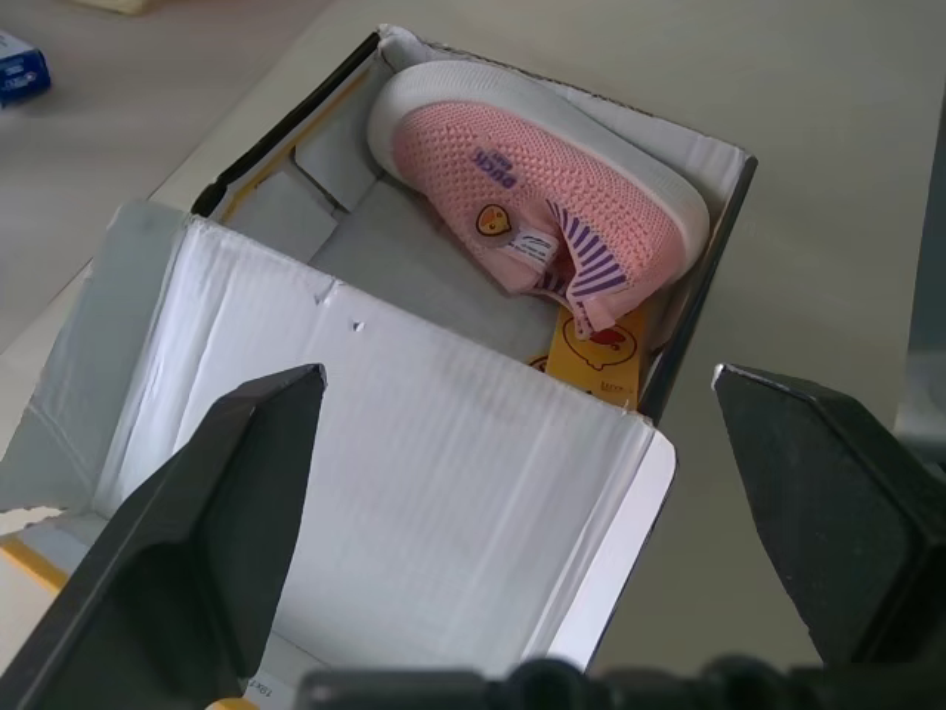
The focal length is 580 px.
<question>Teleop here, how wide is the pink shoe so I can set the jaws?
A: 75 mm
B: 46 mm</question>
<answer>A</answer>
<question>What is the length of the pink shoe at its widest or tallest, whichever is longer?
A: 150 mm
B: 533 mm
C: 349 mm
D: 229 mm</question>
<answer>A</answer>
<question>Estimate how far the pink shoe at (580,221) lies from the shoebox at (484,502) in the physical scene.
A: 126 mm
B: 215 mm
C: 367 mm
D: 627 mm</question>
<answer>A</answer>
